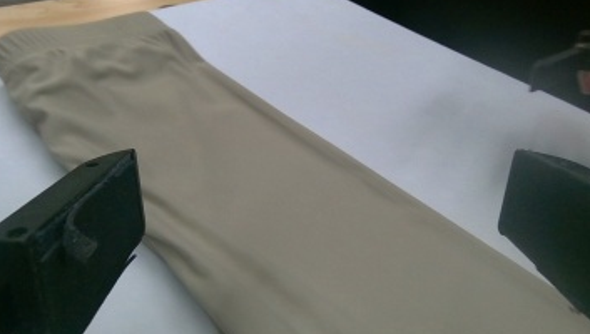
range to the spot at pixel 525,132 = 398 millimeters
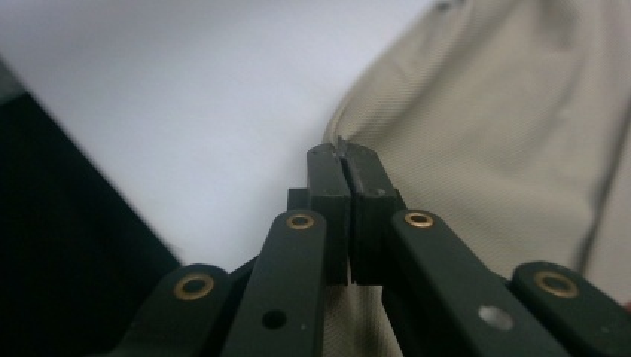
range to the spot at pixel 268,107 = 156 millimeters
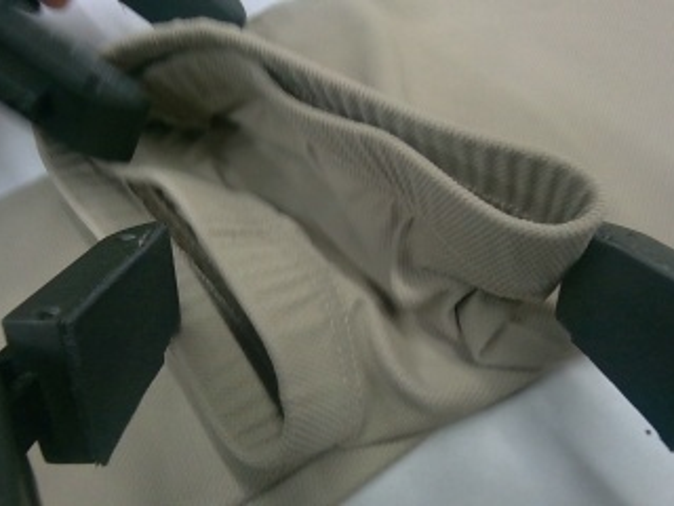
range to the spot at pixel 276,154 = 125 millimeters
